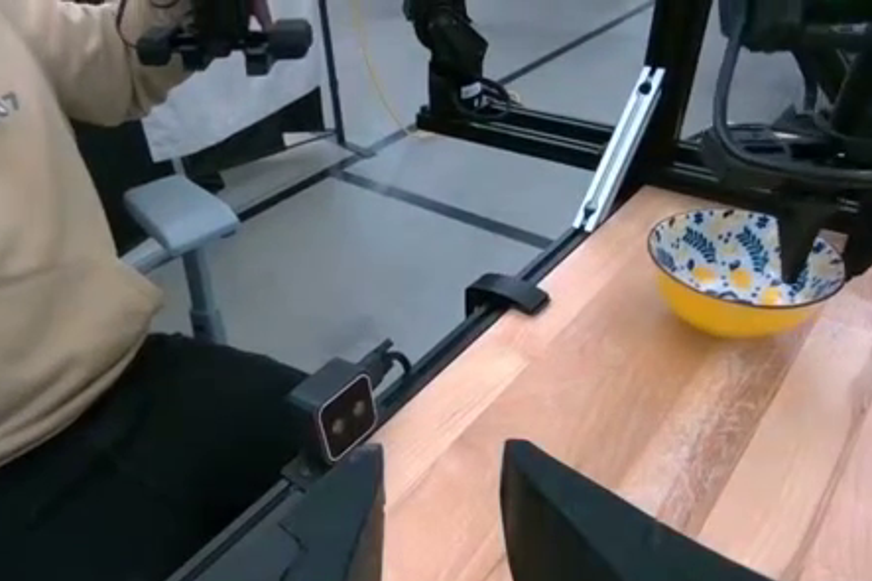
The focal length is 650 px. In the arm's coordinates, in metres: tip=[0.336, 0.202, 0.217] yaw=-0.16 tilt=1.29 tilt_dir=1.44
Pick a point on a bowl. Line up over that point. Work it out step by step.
Bowl: pixel (747, 308)
Going straight down, the gripper lands: below the picture
Error right in the picture ≈ 0.213 m
Error up in the picture ≈ 0.274 m
Picture right, in the arm's axes = (cos(yaw), sin(yaw)) = (cos(-0.16), sin(-0.16)) = (0.987, -0.159)
Picture up, in the arm's axes = (-sin(yaw), cos(yaw)) = (0.159, 0.987)
Move = error right × picture right + error up × picture up = 0.213 × (0.987, -0.159) + 0.274 × (0.159, 0.987) = (0.254, 0.237) m
Goal = tip + move = (0.336, 0.202) + (0.254, 0.237) = (0.590, 0.439) m
Distance to move = √(0.254² + 0.237²) = 0.347 m
Lined up already (within 0.02 m)? 0.347 ≥ 0.02, so no
